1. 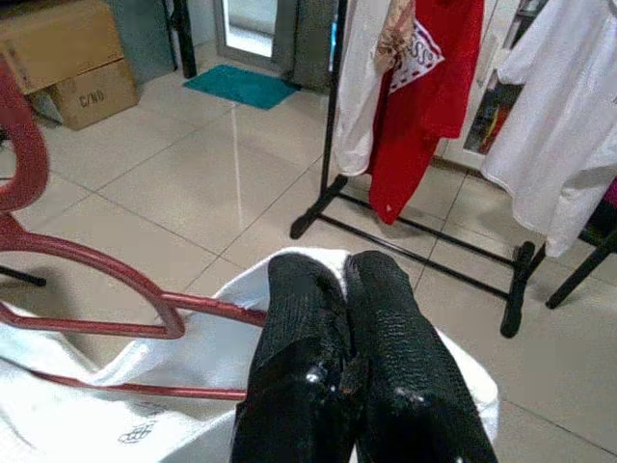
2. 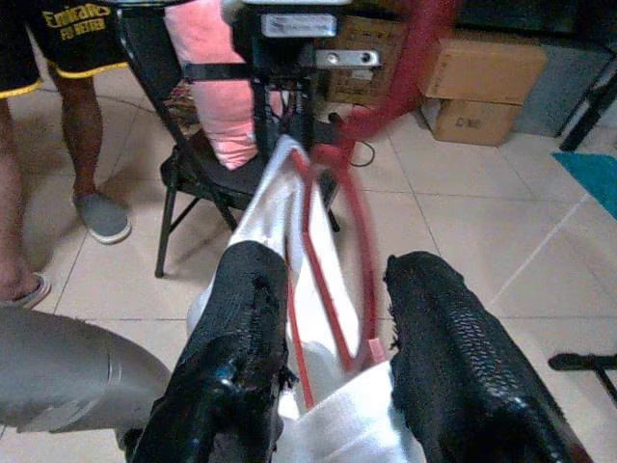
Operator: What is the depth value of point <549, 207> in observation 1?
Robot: 86 cm.
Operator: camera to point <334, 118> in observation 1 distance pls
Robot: 107 cm.
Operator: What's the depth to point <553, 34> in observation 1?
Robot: 81 cm.
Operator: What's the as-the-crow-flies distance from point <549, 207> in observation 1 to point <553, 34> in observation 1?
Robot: 37 cm.
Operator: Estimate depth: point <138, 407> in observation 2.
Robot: 33 cm.
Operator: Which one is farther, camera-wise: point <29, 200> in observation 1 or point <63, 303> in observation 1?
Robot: Point <63, 303> in observation 1.
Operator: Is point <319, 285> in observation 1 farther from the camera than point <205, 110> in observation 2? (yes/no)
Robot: No.
